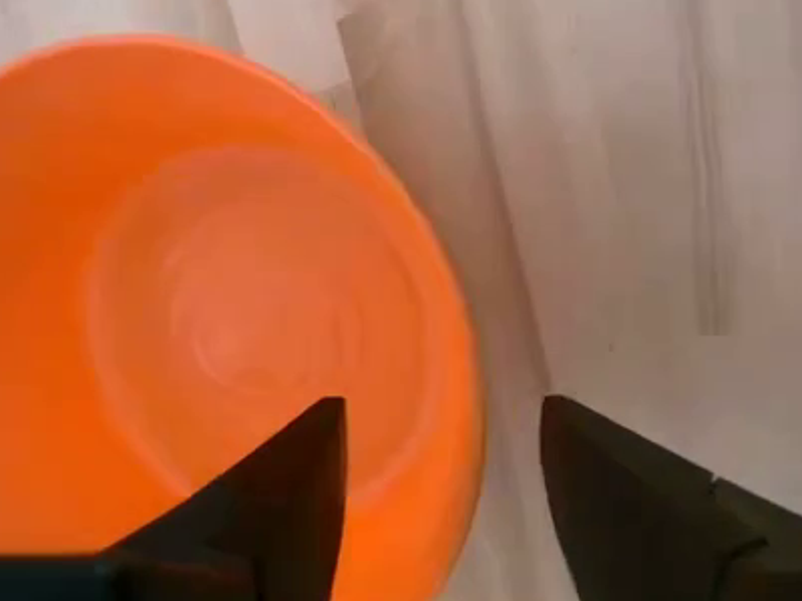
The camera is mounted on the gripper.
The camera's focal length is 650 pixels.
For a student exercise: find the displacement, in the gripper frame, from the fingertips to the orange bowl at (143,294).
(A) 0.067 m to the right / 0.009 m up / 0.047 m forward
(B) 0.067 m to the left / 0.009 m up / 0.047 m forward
B
